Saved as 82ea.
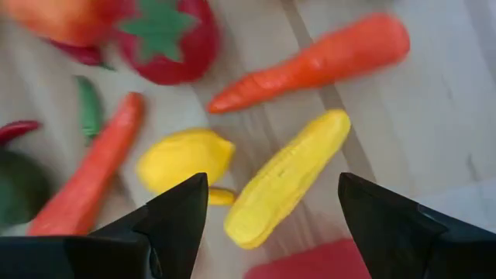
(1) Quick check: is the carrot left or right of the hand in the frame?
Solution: Right.
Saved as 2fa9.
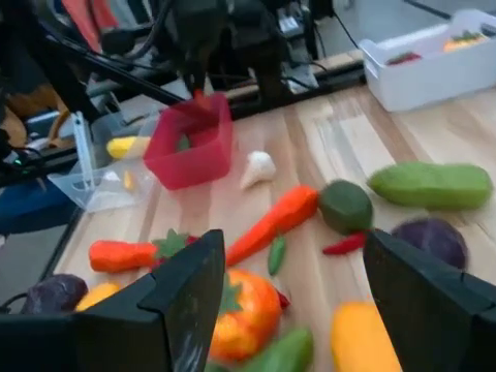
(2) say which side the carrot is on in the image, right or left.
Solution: Left.
